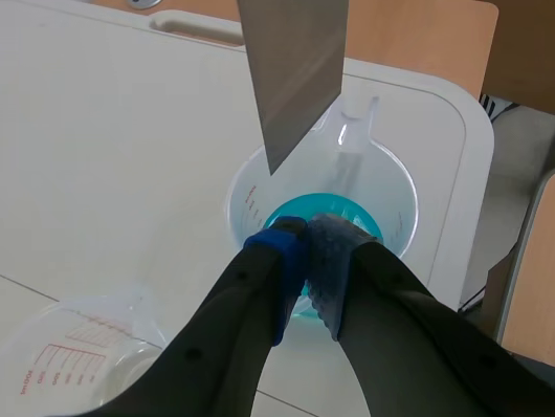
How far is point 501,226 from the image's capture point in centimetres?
125.4

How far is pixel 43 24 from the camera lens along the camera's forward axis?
41.9cm

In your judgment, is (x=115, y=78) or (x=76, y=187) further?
(x=115, y=78)

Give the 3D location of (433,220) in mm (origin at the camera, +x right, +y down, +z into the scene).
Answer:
(106, 8, 282)

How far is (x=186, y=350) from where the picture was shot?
2.69 inches

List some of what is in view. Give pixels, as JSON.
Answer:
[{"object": "empty clear beaker", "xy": [78, 353]}, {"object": "blue beaker", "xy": [346, 206]}]

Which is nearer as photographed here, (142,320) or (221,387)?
(221,387)

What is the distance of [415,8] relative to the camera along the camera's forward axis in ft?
2.345

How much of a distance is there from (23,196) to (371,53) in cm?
55.9

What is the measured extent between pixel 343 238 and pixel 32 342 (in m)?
0.253

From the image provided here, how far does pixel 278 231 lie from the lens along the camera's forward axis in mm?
114

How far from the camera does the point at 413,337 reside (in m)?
0.077

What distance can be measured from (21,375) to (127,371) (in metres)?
0.072

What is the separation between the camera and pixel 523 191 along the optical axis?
4.253 ft

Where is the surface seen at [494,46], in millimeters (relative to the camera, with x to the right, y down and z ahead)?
(463, -345, 888)

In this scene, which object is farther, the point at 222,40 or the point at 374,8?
the point at 374,8

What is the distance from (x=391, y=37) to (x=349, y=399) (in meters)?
0.621

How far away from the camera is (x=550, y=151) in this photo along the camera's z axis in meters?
1.341
